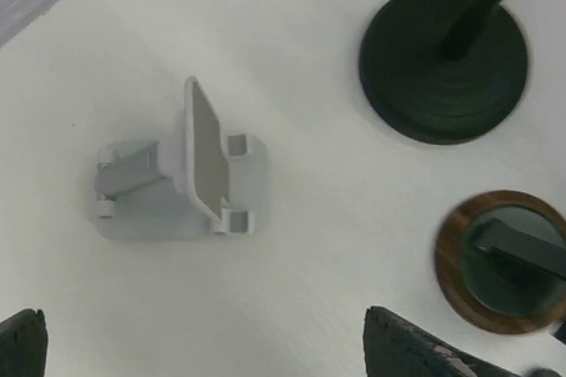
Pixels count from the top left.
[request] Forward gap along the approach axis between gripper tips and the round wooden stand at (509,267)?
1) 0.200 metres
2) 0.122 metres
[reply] 2
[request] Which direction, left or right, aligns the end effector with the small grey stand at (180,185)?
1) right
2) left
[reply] 2
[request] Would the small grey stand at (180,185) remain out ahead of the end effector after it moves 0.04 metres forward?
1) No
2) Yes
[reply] 2
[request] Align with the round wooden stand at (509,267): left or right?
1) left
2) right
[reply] 2
